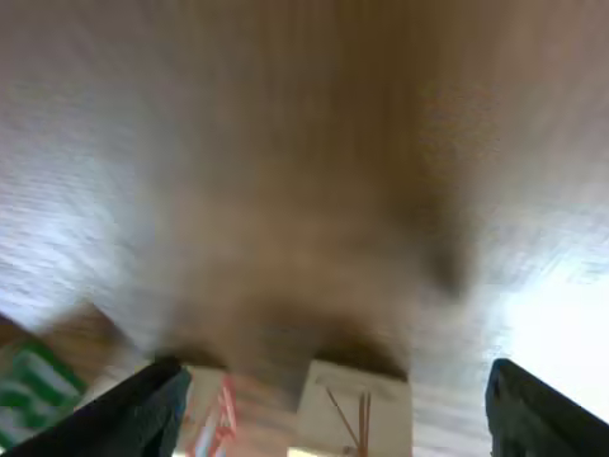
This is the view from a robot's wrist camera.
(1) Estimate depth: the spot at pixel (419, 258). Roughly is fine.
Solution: 10 cm
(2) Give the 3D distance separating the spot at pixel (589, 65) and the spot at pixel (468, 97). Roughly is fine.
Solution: 2 cm
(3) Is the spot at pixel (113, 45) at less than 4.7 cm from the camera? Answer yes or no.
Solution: No
